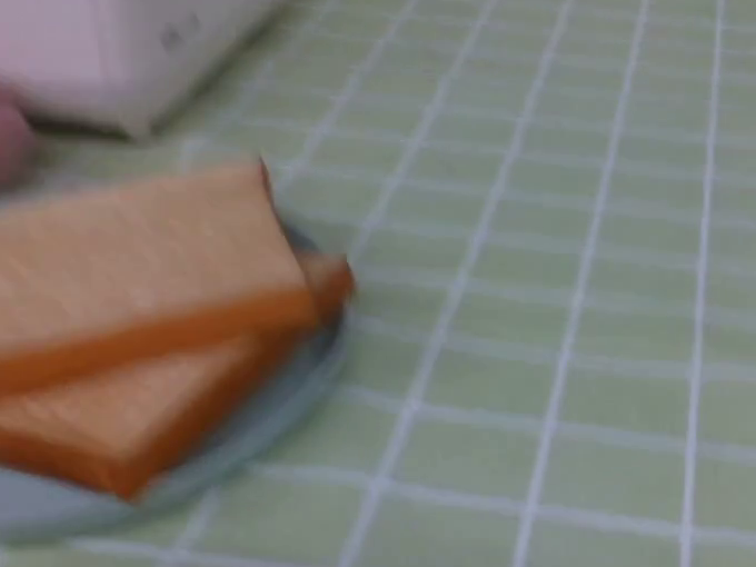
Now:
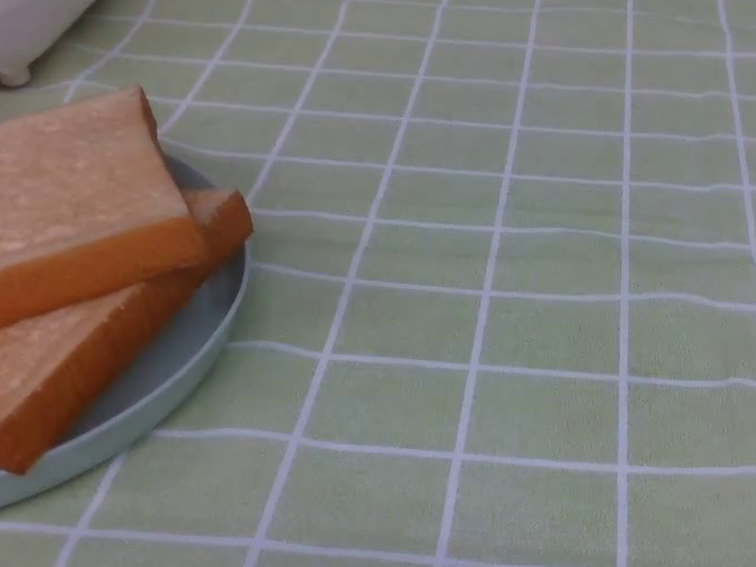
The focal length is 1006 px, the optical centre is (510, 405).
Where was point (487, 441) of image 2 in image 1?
[559, 497]
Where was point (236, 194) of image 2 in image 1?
[343, 260]
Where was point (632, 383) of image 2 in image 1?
[699, 450]
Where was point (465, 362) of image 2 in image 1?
[541, 423]
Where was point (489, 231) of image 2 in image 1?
[570, 304]
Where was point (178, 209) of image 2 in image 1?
[294, 276]
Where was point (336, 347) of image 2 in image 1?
[422, 401]
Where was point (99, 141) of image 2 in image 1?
[219, 201]
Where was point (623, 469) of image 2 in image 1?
[687, 530]
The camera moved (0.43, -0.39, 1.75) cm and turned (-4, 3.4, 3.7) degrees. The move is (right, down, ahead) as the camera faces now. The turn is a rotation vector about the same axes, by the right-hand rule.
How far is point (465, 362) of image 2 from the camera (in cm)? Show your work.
In image 1: (541, 423)
Lens distortion: small
Corrected for the turn = (541, 423) rotated by (4, -3.4, -3.7) degrees = (480, 353)
Parallax in x = 480 - 465 = 15 px
Pixels from centre = 480 - 510 = -30 px
Depth = (focal length * move right - pixels from centre * move ahead) / parallax = (1006 * 0.43 - (-30) * 1.75) / 15 = (432.58 - (-52.5)) / 15 = 485.08 / 15 = 32.3 cm
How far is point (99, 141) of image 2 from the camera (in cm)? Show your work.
In image 1: (219, 201)
Lens distortion: small
Corrected for the turn = (219, 201) rotated by (4, -3.4, -3.7) degrees = (132, 144)
Parallax in x = 132 - 99 = 33 px
Pixels from centre = 132 - 510 = -378 px
Depth = (focal length * move right - pixels from centre * move ahead) / parallax = (1006 * 0.43 - (-378) * 1.75) / 33 = (432.58 - (-661.5)) / 33 = 1094.08 / 33 = 33.2 cm
